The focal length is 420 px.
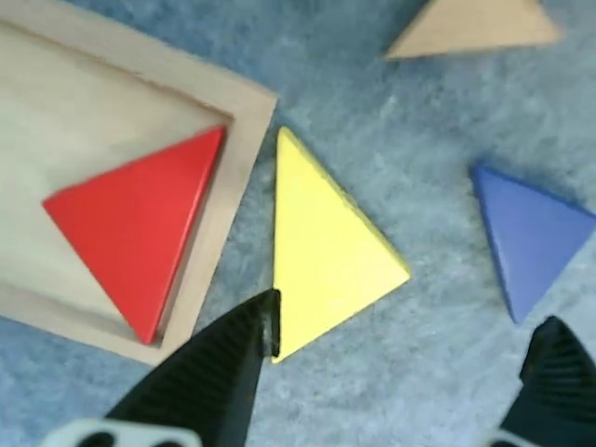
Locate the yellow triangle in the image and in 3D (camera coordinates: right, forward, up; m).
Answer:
[321, 247], at (0.004, 0.148, -0.008)

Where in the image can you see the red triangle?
(140, 224)

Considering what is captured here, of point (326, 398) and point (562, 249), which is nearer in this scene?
point (562, 249)

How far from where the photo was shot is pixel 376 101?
0.434 ft

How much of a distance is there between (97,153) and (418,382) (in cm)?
15.7

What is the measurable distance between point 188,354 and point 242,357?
0.012 metres

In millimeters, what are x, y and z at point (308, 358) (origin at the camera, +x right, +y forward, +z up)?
(0, 181, -58)

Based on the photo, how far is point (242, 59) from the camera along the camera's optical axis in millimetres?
128

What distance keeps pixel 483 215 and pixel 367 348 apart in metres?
0.074

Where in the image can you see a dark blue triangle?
(531, 234)

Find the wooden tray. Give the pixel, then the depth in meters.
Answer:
(237, 176), 0.138 meters

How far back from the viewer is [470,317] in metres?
0.168

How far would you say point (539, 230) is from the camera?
5.53 inches

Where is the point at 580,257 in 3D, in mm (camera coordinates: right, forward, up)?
(99, 154, -12)

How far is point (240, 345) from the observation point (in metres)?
0.099

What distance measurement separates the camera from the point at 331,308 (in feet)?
0.525

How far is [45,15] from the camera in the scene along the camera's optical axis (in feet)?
0.382

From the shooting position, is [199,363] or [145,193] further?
[145,193]

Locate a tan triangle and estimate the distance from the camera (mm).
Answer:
[470,23], 113 mm

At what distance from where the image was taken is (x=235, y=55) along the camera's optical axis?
127mm

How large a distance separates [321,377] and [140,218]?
0.103 m

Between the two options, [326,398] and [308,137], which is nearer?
[308,137]
